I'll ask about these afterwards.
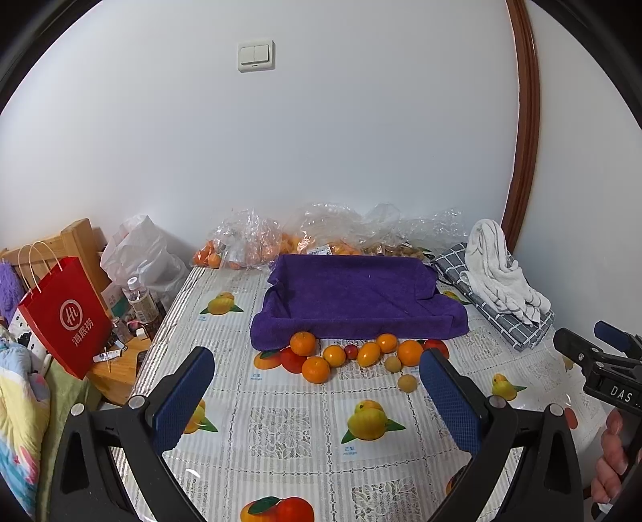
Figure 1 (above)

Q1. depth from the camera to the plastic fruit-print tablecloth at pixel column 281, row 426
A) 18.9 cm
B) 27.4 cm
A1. B

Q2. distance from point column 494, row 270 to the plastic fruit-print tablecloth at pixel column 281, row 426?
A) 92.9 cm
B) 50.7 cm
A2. B

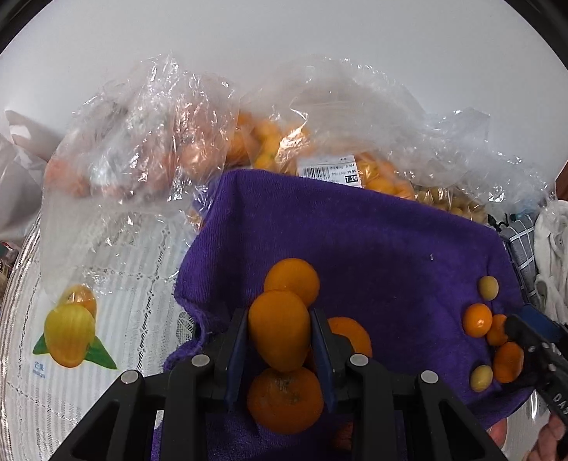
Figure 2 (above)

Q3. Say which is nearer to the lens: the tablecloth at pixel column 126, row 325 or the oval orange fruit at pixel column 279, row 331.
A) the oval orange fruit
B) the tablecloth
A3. A

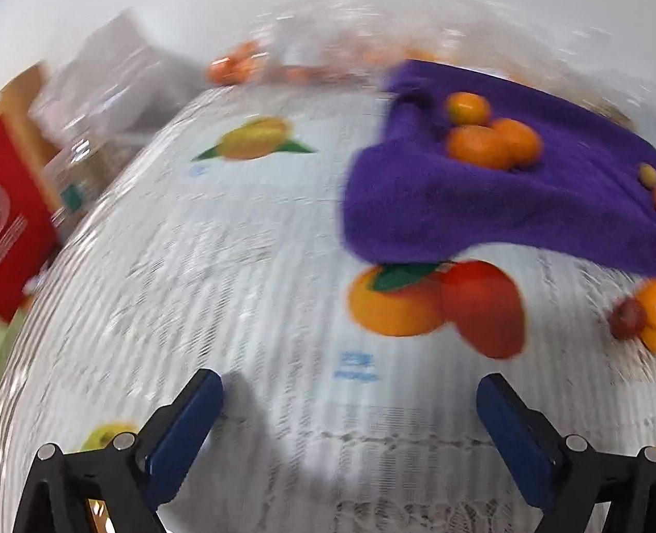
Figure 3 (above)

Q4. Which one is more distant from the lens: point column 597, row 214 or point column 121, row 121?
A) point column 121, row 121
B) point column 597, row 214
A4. A

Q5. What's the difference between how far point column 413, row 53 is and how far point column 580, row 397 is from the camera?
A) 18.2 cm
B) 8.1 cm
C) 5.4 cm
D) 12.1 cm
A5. A

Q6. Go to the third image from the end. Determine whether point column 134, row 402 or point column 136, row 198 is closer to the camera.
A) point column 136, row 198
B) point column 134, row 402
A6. B

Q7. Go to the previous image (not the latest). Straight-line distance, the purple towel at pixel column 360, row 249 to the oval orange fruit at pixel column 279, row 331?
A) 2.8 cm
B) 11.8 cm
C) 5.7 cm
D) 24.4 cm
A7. B

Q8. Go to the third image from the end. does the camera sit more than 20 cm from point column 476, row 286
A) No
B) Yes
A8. B

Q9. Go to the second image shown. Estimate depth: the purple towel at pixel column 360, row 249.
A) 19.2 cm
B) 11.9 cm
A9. A

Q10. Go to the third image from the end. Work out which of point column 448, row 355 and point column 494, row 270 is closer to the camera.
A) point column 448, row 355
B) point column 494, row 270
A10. A

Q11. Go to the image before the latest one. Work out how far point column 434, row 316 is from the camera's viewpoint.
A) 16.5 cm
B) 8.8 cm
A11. A

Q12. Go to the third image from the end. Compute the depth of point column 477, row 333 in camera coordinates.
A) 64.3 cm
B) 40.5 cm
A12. B

